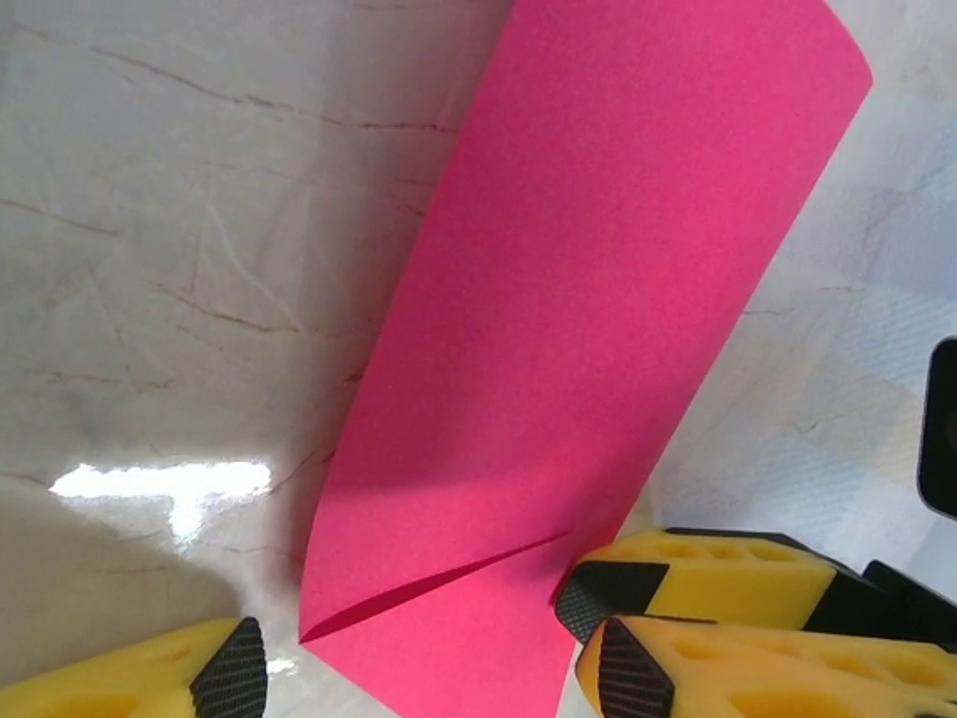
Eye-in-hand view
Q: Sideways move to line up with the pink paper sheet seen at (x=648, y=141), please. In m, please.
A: 0.034m right.
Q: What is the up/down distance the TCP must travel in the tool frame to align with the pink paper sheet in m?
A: 0.064m up.
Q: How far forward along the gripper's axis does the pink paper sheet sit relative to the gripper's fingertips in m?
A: Roughly 0.041m.
